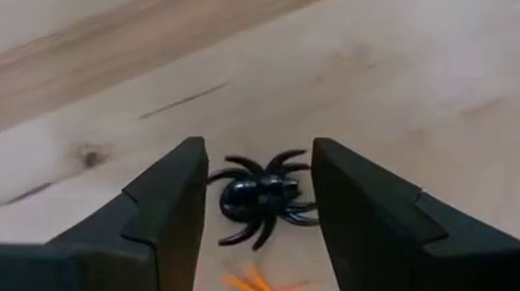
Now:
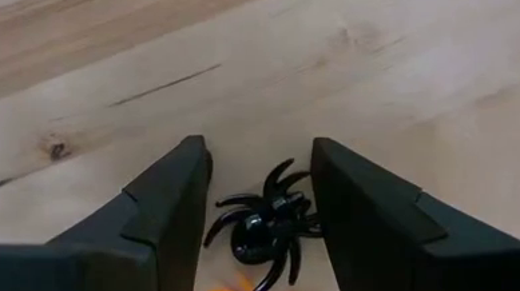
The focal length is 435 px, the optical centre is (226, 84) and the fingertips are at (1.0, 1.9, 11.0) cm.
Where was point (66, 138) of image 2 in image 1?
[98, 147]
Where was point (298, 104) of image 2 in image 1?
[301, 114]
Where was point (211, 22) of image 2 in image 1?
[221, 44]
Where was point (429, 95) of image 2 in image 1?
[426, 103]
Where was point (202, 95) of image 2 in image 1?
[215, 108]
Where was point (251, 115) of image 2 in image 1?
[259, 124]
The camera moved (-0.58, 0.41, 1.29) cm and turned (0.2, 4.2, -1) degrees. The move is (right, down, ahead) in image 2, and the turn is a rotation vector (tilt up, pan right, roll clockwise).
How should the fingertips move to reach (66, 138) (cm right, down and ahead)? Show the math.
Match in image 1: (98, 147)
Lens distortion: small
With the camera's turn undone = (98, 147) rotated by (-0.2, -4.2, 1) degrees = (61, 148)
Disparity in y = 148 - 138 = 10 px
Pixels from centre = 148 - 84 = 64 px
Depth = (focal length · move down - pixels from centre · move ahead) / disparity = (435 · 0.41 - 64 · 1.29) / 10 = (178.35 - 82.56) / 10 = 95.79 / 10 = 9.6 cm
Right of the camera = (x - centre x) · depth / focal length = (66 - 226) · 9.6 / 435 = -3.5 cm
Down from the camera = (y - centre y) · depth / focal length = (138 - 84) · 9.6 / 435 = 1.2 cm
Offset = (right, down, depth) - fingertips = (-3.5, 1.2, 9.6) - (1.0, 1.9, 11.0) = (-4.5, -0.7, -1.4) cm
Is that point where the fingertips would close? maybe
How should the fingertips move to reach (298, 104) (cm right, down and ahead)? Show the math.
Match in image 1: (301, 114)
Lens distortion: small
With the camera's turn undone = (301, 114) rotated by (-0.2, -4.2, 1) degrees = (268, 116)
Disparity in x = 268 - 298 = -30 px
Pixels from centre = 268 - 226 = 42 px
Depth = (focal length · move right - pixels from centre · move ahead) / disparity = (435 · (-0.58) - 42 · 1.29) / (-30) = (-252.3 - 54.18) / (-30) = -306.48 / (-30) = 10.2 cm
Right of the camera = (x - centre x) · depth / focal length = (298 - 226) · 10.2 / 435 = 1.7 cm
Down from the camera = (y - centre y) · depth / focal length = (104 - 84) · 10.2 / 435 = 0.5 cm
Offset = (right, down, depth) - fingertips = (1.7, 0.5, 10.2) - (1.0, 1.9, 11.0) = (0.7, -1.4, -0.8) cm
Is that point where the fingertips would close? maybe
